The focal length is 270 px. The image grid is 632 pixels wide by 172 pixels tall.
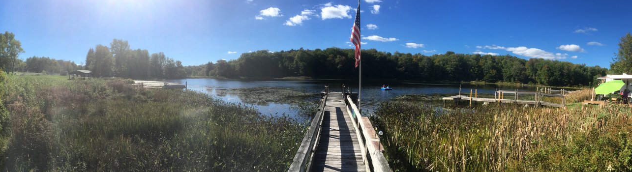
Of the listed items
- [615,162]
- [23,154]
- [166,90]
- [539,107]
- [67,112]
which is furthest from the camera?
[166,90]

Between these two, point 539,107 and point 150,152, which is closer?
point 150,152

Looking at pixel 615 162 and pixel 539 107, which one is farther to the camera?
pixel 539 107

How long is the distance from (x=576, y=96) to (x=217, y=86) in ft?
163

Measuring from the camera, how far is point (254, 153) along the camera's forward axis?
6890mm

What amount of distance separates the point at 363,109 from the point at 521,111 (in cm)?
919

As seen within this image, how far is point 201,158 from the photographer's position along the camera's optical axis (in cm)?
593

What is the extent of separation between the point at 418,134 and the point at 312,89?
32.7 metres

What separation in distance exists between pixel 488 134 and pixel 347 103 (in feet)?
28.7

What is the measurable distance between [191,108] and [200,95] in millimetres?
12044

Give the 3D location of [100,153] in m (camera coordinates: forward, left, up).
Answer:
(5.64, 4.81, -1.49)

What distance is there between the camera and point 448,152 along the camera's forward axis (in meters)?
6.96

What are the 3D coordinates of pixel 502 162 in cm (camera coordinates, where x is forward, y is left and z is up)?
(632, -419, -173)

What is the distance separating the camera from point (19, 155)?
5.47m

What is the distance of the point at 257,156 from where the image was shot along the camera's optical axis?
6711 mm

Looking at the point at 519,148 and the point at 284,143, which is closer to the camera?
the point at 519,148

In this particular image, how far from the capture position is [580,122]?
8265mm

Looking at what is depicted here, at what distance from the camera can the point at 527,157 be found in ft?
19.4

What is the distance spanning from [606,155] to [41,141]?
11.5 metres

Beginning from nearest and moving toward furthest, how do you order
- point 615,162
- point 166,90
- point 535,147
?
point 615,162 < point 535,147 < point 166,90

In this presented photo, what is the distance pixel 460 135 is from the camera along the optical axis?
895 cm

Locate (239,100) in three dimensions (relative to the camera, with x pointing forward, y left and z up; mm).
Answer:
(25761, 7697, -1331)

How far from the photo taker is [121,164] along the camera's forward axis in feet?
17.9
